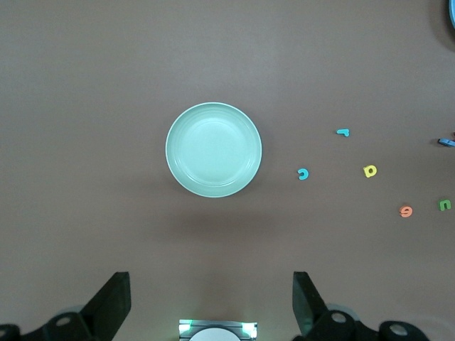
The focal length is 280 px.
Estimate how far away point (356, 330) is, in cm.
9.7
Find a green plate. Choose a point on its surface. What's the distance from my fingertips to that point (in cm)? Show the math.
Where the fingertips would meet: at (212, 277), depth ≈ 16.4 cm
Green plate: at (212, 150), depth ≈ 58.6 cm
Ahead = object depth - fingertip depth = 58.6 - 16.4 = 42.2 cm
Right of the fingertips ≈ -2.5 cm
Down from the fingertips ≈ -11.2 cm
Total distance = sqrt(ahead^2 + right^2 + down^2) = sqrt(42.2^2 + (-2.5)^2 + (-11.2)^2) = 43.7 cm
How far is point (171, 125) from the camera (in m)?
0.581
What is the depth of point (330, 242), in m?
0.641
